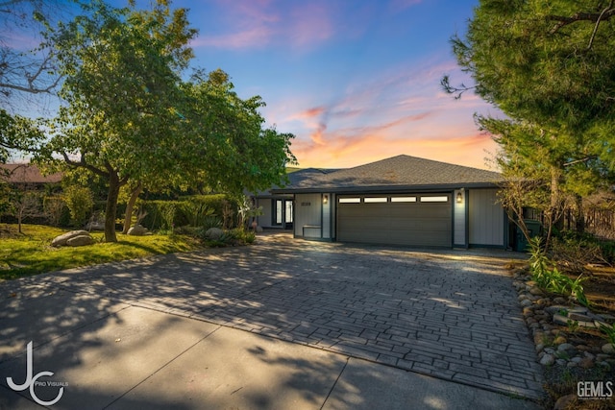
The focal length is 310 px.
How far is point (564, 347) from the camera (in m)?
3.29
